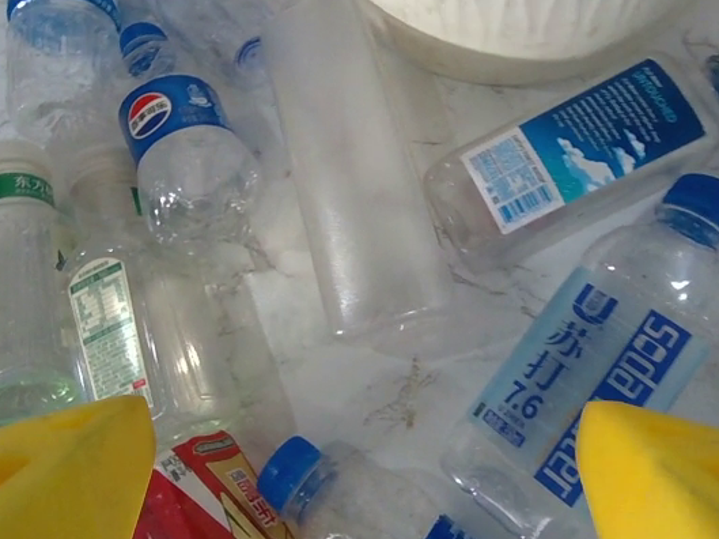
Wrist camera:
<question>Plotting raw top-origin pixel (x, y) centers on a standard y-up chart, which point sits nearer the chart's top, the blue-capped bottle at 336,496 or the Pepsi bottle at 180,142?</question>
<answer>the blue-capped bottle</answer>
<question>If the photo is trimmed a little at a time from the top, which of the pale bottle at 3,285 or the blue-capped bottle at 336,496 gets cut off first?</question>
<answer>the pale bottle</answer>
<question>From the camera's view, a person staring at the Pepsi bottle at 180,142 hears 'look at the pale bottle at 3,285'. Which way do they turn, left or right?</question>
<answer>left</answer>
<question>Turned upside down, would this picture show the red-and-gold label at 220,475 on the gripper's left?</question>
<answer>no</answer>
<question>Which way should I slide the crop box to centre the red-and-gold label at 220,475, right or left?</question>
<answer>left</answer>
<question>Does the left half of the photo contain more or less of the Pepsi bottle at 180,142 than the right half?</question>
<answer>more</answer>
